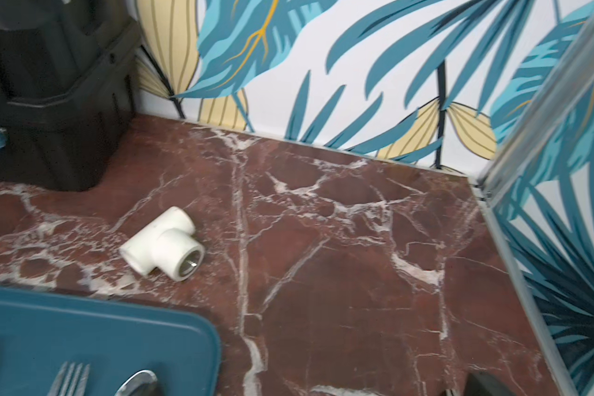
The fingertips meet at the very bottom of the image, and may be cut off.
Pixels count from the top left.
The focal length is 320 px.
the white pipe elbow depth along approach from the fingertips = 7.2 inches.
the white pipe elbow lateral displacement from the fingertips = Left 5.6 inches.
